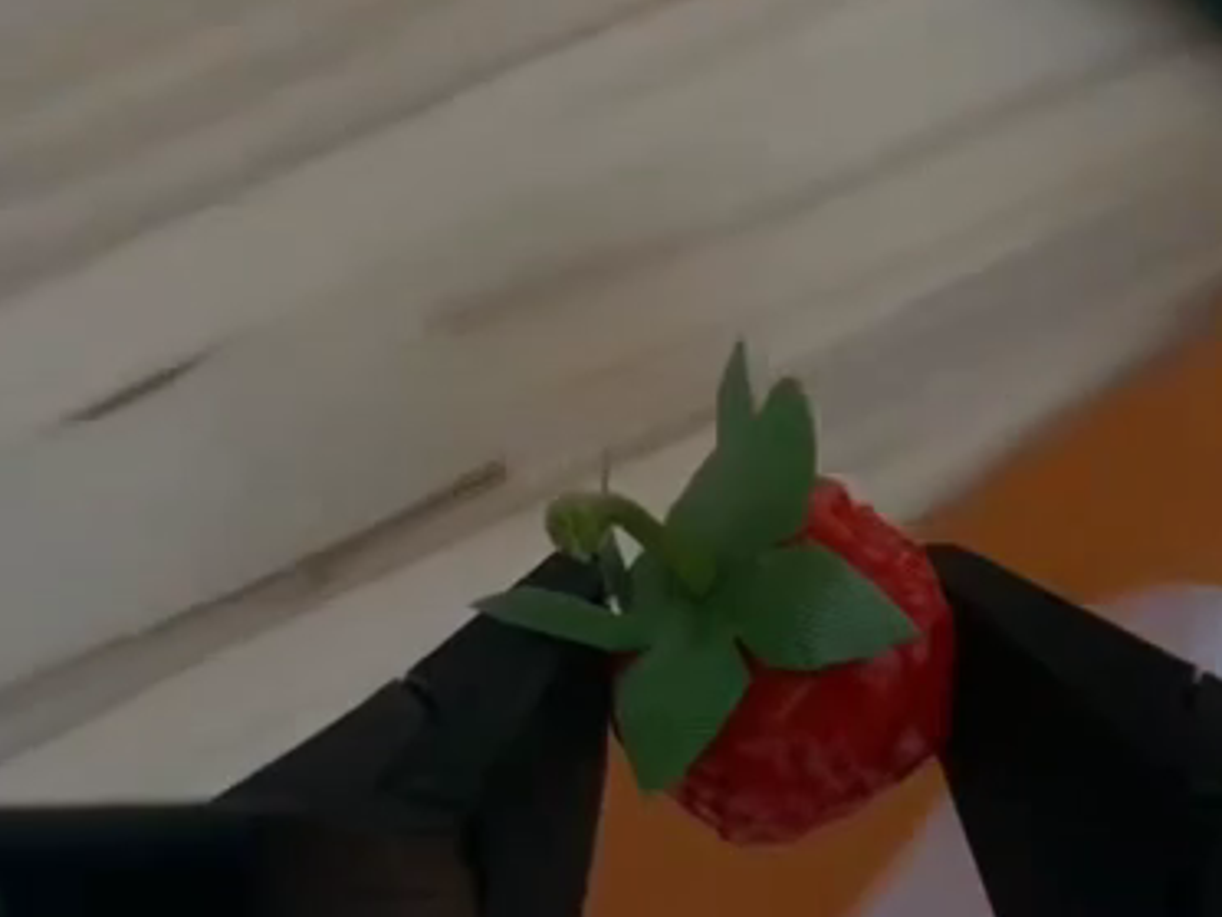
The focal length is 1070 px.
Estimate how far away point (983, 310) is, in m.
0.209
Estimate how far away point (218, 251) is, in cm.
18.2
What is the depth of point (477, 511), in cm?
19.6
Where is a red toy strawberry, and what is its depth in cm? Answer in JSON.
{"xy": [776, 622], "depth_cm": 8.5}
